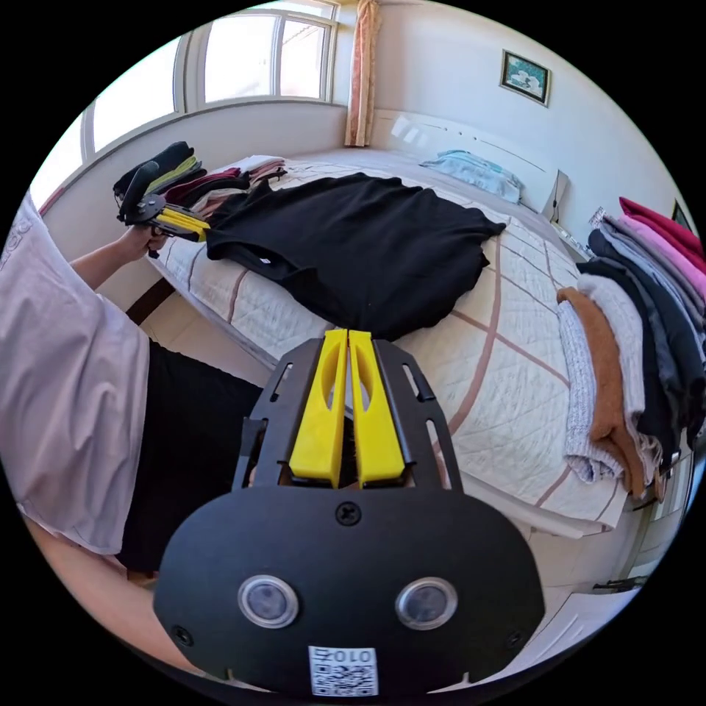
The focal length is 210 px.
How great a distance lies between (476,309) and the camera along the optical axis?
28.4 centimetres

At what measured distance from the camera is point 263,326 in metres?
0.31

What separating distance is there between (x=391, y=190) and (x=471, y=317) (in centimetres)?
59.3

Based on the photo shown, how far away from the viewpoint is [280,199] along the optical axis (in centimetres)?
43.5

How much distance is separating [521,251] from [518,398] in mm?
564

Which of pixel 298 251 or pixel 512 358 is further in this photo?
pixel 298 251

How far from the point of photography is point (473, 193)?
2.837ft

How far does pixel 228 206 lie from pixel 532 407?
79.4cm

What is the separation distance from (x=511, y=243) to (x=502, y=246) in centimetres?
9.2

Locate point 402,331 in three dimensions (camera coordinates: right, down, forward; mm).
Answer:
(61, -36, 251)

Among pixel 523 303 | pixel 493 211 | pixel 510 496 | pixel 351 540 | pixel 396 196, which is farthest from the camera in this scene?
pixel 493 211

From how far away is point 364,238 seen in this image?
0.35 m

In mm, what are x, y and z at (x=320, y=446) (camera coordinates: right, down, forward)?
(-11, 29, 66)

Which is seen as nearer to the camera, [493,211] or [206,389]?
[206,389]

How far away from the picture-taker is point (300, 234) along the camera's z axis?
0.35 meters

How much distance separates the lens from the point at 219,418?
0.24 metres

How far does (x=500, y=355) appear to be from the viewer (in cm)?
24.3

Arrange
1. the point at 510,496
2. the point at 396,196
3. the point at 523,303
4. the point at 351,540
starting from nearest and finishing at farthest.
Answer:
the point at 351,540
the point at 510,496
the point at 523,303
the point at 396,196

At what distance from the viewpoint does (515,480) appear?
19.6 cm

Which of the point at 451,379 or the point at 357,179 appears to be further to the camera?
the point at 357,179

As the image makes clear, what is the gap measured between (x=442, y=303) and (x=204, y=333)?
1270mm

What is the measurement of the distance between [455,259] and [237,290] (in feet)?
1.33

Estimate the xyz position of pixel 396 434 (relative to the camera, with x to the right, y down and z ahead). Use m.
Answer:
(0.015, 0.027, 0.071)
